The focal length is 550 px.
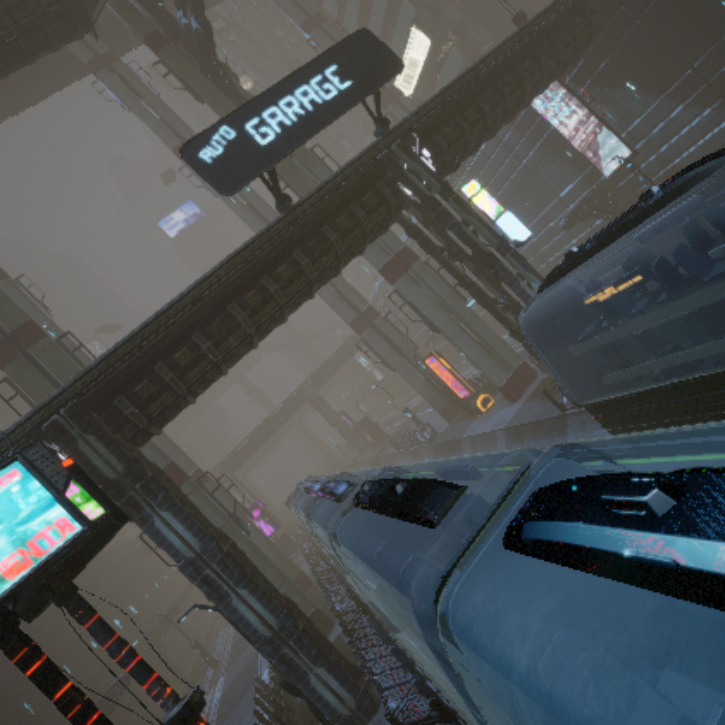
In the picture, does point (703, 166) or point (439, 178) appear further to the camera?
point (439, 178)

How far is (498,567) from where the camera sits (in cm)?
520

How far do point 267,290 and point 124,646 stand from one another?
33.9ft

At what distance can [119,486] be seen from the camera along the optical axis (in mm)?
16434

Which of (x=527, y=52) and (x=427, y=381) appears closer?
(x=527, y=52)

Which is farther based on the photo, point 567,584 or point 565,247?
point 565,247

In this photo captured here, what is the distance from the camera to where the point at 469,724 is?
12628 mm

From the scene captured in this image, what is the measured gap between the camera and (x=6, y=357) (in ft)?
84.7

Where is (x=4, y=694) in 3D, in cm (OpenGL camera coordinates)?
(-1726, -1601, -3124)

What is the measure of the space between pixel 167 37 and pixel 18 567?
31.4 m

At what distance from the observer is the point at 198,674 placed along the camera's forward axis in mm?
46741

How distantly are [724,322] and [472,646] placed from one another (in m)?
9.69

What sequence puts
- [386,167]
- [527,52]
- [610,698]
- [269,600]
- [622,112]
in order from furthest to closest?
[622,112], [527,52], [386,167], [269,600], [610,698]

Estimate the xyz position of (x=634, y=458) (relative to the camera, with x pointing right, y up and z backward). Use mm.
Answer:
(8206, -2835, -16115)

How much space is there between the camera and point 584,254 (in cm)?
1117

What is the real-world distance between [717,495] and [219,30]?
87.9 meters

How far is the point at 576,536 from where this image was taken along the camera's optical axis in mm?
3183

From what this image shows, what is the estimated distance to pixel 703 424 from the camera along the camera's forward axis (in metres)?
10.8

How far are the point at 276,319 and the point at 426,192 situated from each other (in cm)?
717

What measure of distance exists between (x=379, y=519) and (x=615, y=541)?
35.6ft

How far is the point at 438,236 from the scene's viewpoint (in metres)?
22.4

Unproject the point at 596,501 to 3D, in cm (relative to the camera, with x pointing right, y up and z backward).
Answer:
(137, -79, -316)

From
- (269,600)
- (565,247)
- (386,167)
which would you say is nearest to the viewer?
(269,600)
